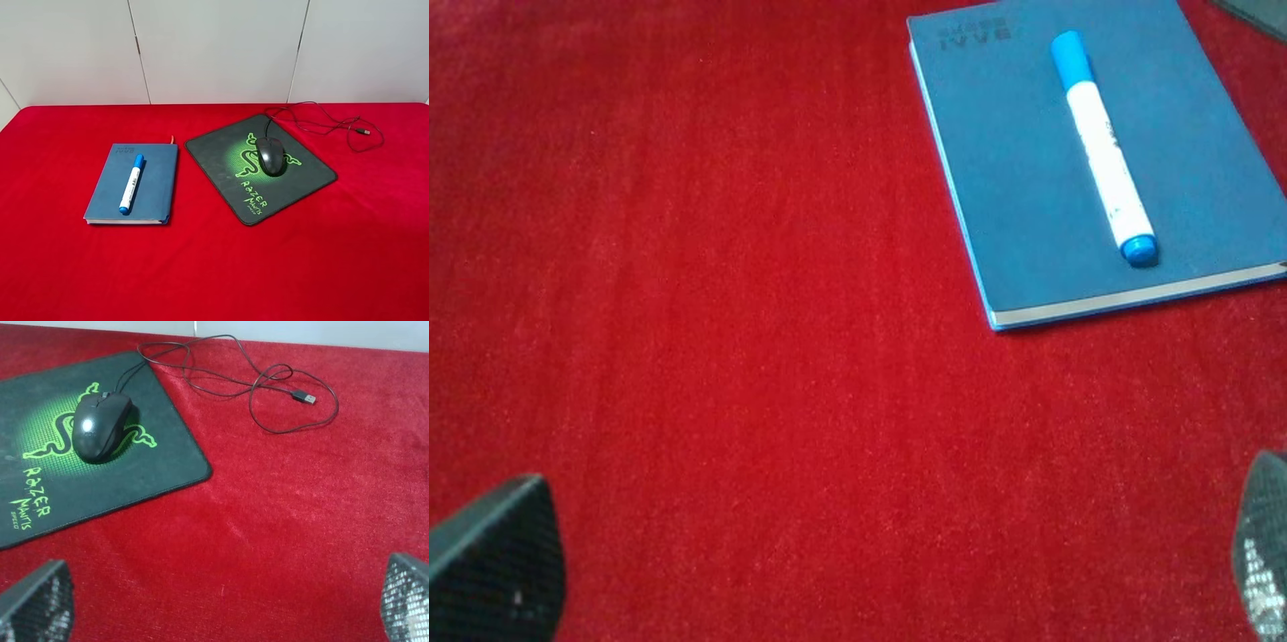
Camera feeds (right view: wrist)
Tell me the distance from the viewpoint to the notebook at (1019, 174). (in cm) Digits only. 41.3
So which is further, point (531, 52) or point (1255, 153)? point (531, 52)
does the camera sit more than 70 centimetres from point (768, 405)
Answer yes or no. no
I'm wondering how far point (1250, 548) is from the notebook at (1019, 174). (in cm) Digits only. 33.7
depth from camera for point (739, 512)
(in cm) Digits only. 35.1
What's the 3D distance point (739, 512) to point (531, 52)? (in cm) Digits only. 32.7
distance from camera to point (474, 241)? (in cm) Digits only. 43.3
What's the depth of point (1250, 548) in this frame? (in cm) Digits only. 9.4
